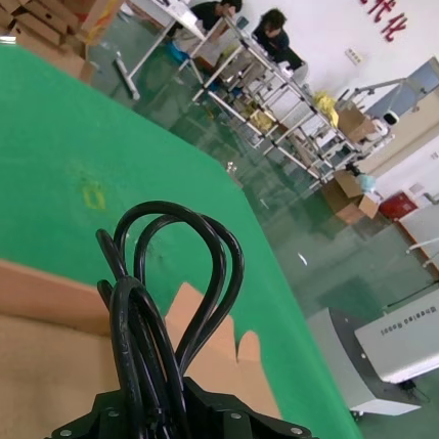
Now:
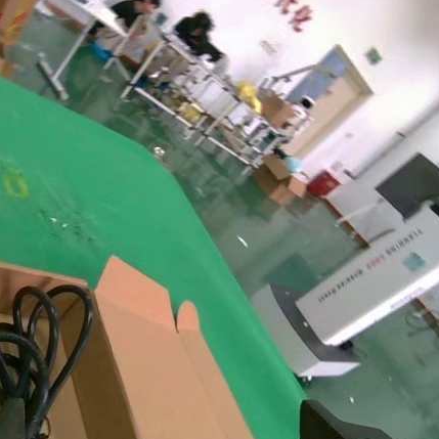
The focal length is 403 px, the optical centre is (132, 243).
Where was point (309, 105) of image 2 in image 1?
[392, 121]
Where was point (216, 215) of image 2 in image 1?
[277, 229]
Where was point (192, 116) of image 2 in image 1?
[264, 124]
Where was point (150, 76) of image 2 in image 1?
[225, 80]
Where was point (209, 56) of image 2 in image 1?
[288, 64]
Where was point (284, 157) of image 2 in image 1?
[358, 174]
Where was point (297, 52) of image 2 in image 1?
[385, 63]
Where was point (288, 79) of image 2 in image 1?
[371, 91]
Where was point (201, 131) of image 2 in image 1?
[270, 140]
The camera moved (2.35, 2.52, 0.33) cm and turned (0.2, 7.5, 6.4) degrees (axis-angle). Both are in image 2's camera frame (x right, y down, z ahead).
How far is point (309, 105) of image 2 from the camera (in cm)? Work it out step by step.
Match in image 1: (392, 121)
Lens distortion: too large to triangulate
Depth by eye ~ 528.7 cm
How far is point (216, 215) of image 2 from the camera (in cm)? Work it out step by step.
Match in image 1: (277, 229)
Lens distortion: small
Without the rotation = (277, 229) rotated by (-0.2, -7.5, -6.4) degrees = (218, 218)
Disparity in y = 218 - 215 = 3 px, too small to triangulate
Depth by eye ~ 354.9 cm
